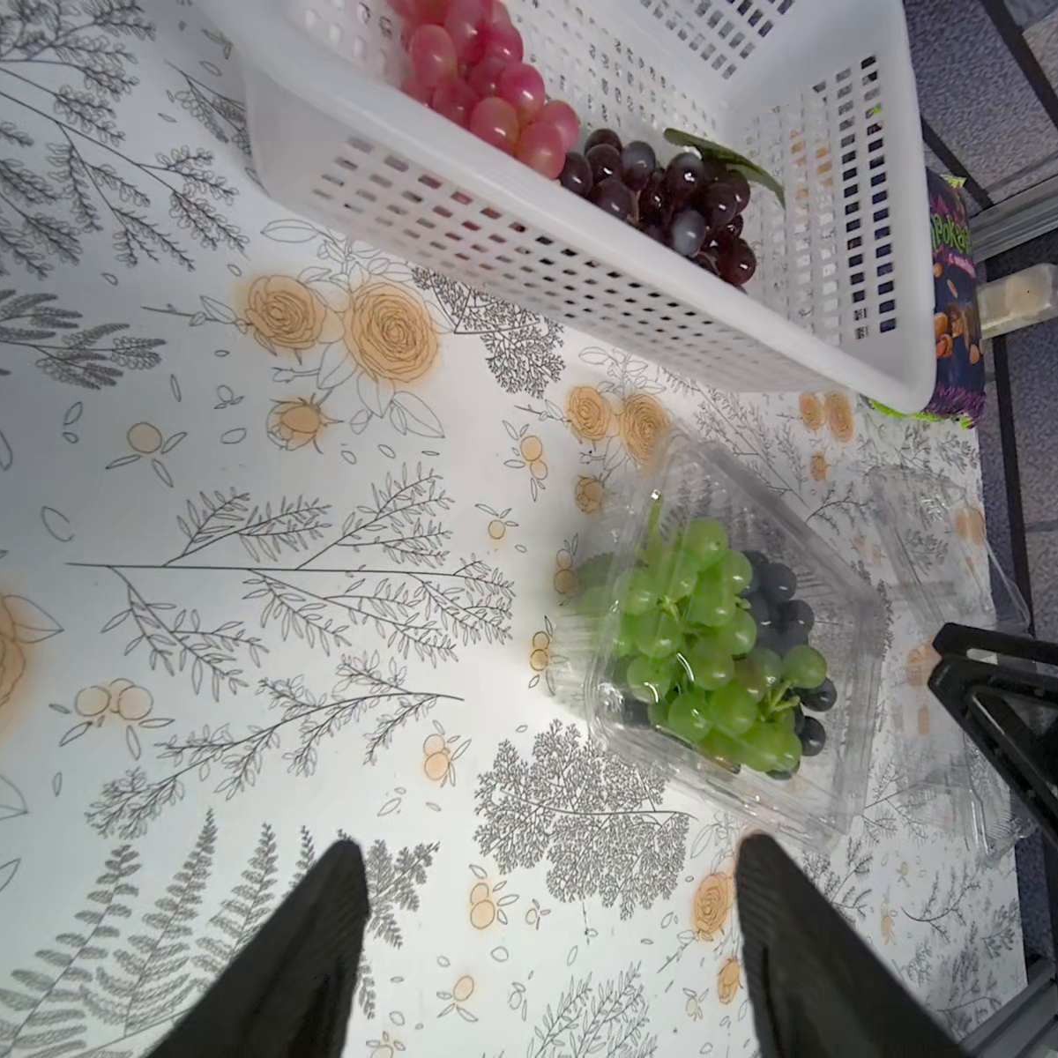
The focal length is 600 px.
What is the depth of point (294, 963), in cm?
6.9
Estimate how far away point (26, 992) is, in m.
0.16
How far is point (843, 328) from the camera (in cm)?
33.4
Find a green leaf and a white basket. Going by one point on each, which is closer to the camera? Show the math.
Green leaf: pixel (738, 160), depth ≈ 30.5 cm
White basket: pixel (785, 78), depth ≈ 37.5 cm
Depths: 30.5 < 37.5
Closer: green leaf
